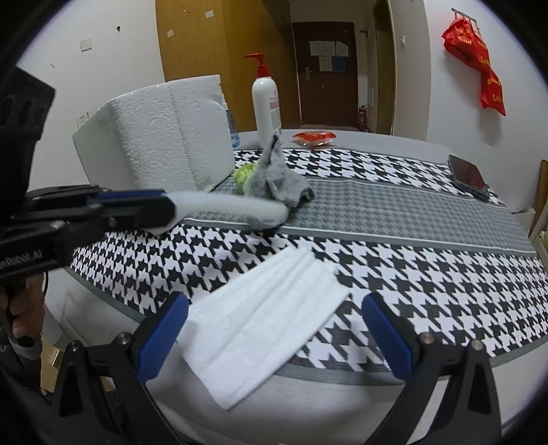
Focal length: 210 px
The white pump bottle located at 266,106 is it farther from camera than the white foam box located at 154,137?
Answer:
Yes.
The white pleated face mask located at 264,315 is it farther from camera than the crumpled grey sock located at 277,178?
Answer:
No.
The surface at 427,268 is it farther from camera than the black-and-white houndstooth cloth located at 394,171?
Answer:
No.
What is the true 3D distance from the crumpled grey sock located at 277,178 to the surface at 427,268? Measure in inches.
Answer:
Approximately 6.4 in.
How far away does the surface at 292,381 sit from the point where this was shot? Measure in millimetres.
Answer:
Approximately 102 mm.
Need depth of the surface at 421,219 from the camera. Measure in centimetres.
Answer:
Approximately 19.4 cm.
